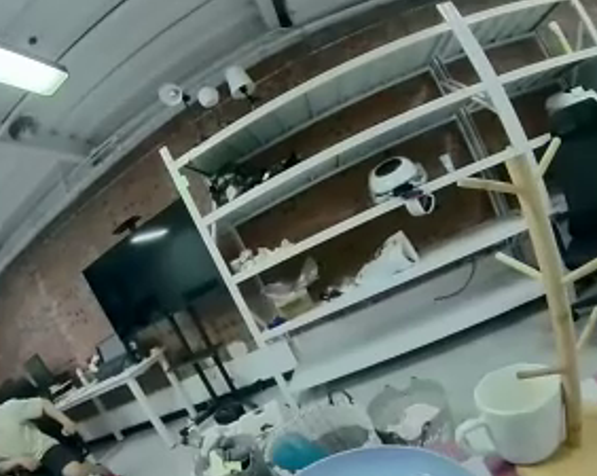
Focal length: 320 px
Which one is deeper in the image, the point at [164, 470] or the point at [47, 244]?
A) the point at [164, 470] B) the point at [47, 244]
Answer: B) the point at [47, 244]
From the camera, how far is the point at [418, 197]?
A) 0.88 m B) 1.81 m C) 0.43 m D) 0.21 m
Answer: B) 1.81 m
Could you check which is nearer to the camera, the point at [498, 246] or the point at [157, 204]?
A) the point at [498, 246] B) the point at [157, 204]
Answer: A) the point at [498, 246]
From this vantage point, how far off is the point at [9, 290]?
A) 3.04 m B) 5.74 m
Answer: A) 3.04 m
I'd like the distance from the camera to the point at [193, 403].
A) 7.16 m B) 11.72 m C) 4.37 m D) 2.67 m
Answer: D) 2.67 m
